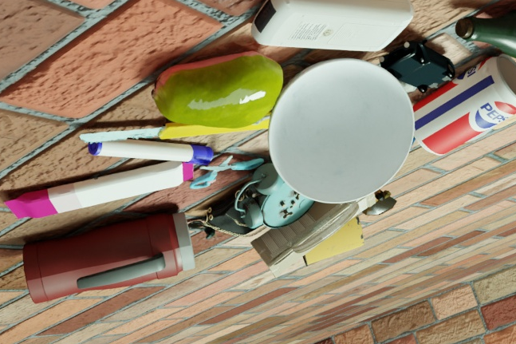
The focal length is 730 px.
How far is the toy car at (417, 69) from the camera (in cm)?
73.9
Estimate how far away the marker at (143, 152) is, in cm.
75.3
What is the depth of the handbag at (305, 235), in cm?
94.1
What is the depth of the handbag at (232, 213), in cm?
99.7
